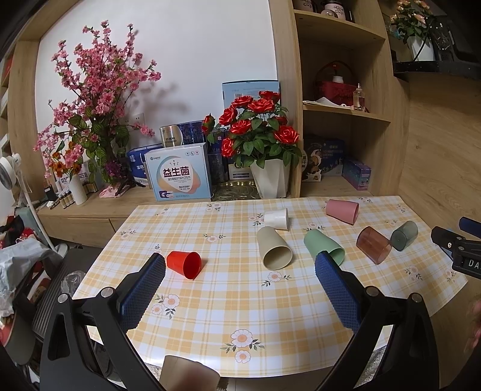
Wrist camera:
A scan reads the image's pixels row by row starting from the top. Which does it reach first, the red cup at <188, 263> or the boxed product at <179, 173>? the boxed product
To keep the green cup at <316, 242> from colliding with the red cup at <188, 263>, which sideways direction in the image should it not be moved, left or right? left
If the aim is to nudge the boxed product so it ends up further from the beige cup at <276, 255>, should the gripper contact the boxed product on its right or left side from the camera's perspective? right
If the picture were flipped upside down, would the boxed product be above the green cup at <316, 242>? no
Turn the picture a full 360 degrees. Is the green cup at <316, 242> now to the right or left of the red cup at <188, 263>? right
Held up as a printed transparency and seen from its printed side, which side of the boxed product would the beige cup at <276, 255> be on, right or left? right
